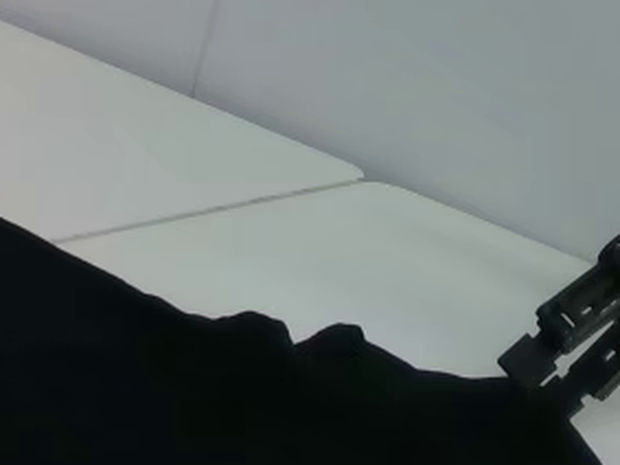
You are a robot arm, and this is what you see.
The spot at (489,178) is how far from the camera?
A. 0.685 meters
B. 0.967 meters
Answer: B
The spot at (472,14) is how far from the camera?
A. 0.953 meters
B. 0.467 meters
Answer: A
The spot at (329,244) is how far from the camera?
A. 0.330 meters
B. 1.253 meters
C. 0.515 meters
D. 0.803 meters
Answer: D
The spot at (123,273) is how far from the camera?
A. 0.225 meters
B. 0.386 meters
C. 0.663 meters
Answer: C
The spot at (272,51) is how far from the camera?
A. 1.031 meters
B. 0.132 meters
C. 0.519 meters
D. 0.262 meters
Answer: A
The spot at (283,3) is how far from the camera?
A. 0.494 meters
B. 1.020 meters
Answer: B
